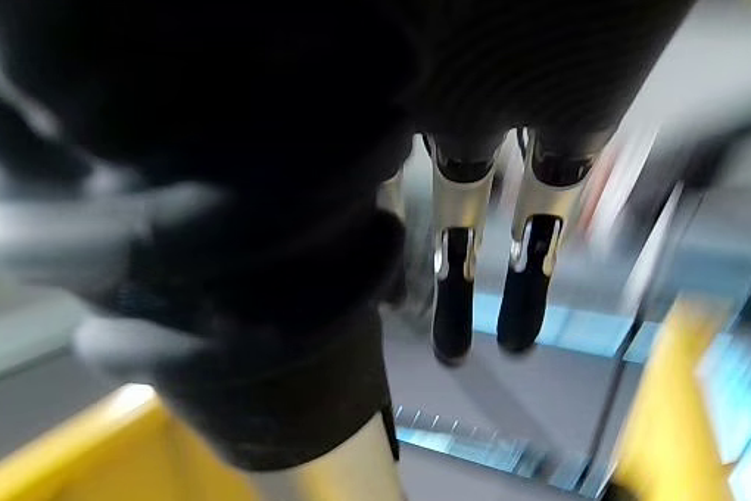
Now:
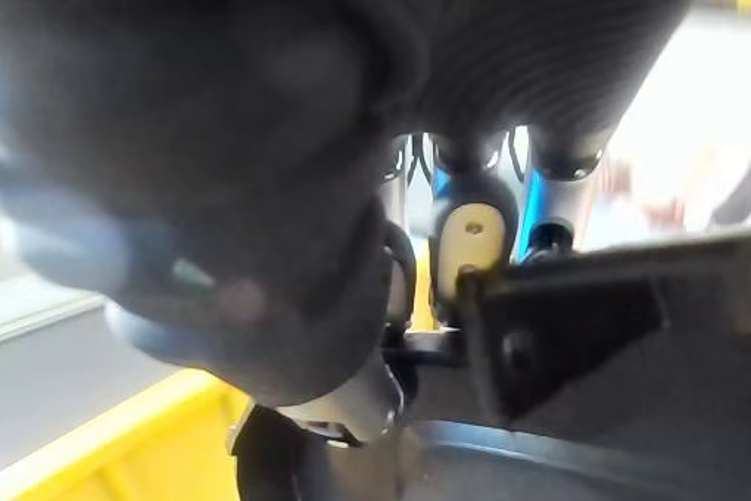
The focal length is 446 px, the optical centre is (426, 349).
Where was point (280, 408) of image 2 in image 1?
on the gripper
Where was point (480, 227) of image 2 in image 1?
moved
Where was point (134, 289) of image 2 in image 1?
on the gripper
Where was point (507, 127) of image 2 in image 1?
on the gripper
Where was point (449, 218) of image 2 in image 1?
moved
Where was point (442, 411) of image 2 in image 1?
out of view
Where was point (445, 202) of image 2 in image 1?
moved
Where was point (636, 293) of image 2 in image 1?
moved
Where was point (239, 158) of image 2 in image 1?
on the gripper
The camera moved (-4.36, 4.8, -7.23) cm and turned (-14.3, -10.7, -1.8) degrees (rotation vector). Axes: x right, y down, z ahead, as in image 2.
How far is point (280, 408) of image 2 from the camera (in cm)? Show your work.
Same point in image 1: it moves with the camera, so can't triangulate
Depth: about 8.4 cm
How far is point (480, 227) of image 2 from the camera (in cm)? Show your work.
Same point in image 1: it moved, so can't triangulate
Depth: about 9.9 cm
